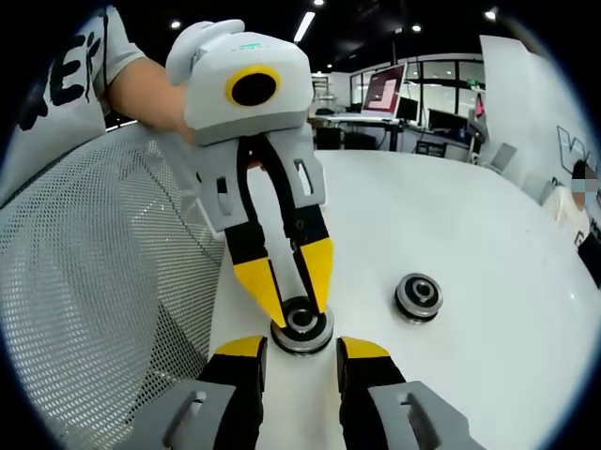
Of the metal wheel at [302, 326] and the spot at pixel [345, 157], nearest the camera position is the metal wheel at [302, 326].
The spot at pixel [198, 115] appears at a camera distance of 82 mm.
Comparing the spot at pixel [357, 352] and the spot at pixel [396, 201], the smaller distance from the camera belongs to the spot at pixel [357, 352].
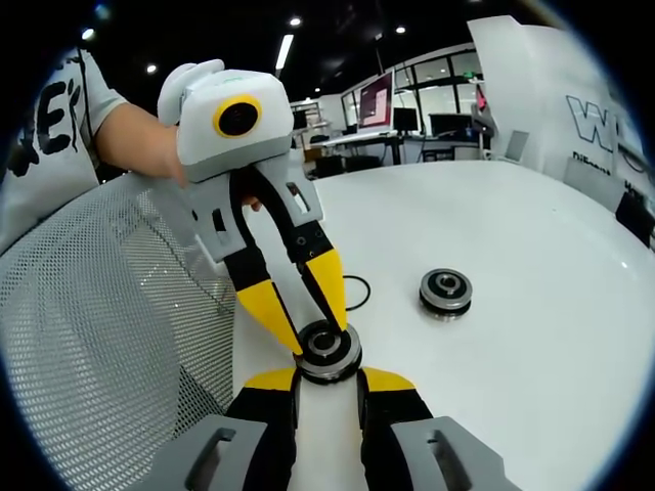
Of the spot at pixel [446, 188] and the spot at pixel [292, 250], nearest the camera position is the spot at pixel [292, 250].
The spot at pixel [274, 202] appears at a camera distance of 138 mm.
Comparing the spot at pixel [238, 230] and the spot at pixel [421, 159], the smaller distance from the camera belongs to the spot at pixel [238, 230].
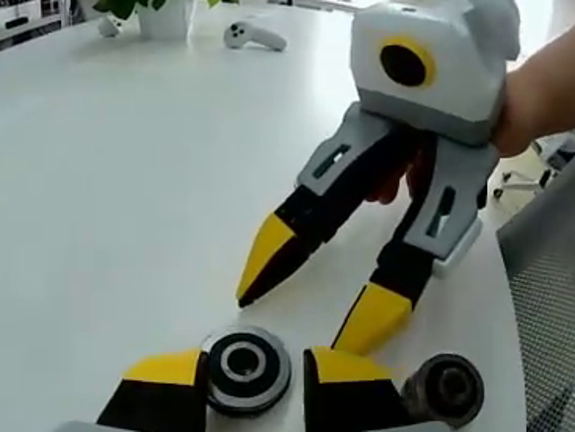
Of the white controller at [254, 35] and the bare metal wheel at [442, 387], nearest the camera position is the bare metal wheel.
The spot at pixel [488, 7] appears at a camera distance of 102 mm.
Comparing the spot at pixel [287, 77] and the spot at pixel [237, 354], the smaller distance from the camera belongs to the spot at pixel [237, 354].
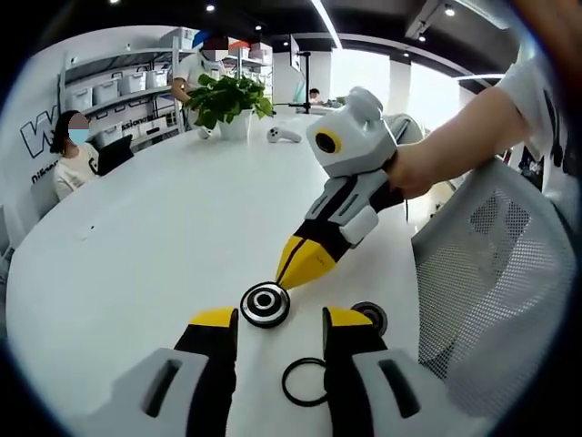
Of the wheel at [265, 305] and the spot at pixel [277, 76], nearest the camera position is the wheel at [265, 305].
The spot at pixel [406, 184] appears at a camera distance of 176 mm.
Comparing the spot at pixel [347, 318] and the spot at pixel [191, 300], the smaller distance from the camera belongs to the spot at pixel [347, 318].
